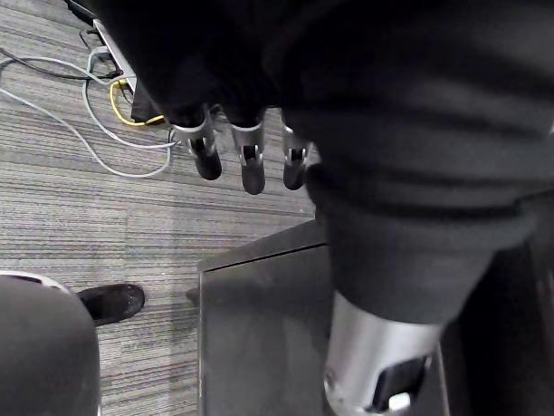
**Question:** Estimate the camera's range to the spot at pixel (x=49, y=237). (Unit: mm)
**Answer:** ~540 mm

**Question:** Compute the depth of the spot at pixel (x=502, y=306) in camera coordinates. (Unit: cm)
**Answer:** ~8.9 cm

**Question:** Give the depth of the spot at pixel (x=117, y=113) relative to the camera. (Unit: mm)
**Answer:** ~643 mm

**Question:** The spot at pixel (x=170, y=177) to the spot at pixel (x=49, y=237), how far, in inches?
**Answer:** ~10.1 in

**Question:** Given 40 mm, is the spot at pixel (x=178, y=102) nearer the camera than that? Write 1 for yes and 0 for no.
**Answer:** 0

